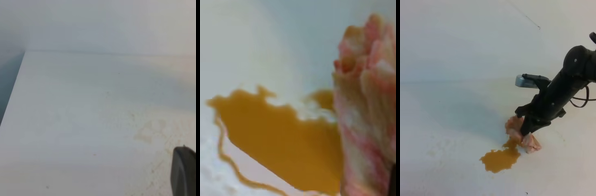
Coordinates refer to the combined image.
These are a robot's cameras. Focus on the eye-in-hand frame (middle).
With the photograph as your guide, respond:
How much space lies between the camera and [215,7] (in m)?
0.189

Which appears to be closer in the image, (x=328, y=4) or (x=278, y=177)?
(x=328, y=4)

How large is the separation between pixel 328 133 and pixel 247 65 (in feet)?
0.190

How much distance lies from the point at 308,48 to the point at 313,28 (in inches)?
0.40

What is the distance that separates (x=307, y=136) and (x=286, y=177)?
3.1cm

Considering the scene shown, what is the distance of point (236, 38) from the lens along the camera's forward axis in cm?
18.9

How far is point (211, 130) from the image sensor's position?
8.44 inches

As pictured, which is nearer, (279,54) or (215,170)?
(279,54)

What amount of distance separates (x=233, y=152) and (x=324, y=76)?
0.078 meters

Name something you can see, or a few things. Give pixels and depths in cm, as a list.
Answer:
- coffee stains (280, 135): 19.4 cm

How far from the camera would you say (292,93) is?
0.185m

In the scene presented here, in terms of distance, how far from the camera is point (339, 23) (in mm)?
165

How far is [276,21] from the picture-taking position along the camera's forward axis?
0.177 metres

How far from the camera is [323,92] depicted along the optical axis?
0.177 metres

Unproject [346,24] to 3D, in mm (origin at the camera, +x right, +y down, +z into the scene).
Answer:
(22, -34, 164)

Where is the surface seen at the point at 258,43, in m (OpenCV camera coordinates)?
(-0.021, -0.029, 0.185)

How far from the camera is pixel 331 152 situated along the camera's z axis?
0.184m
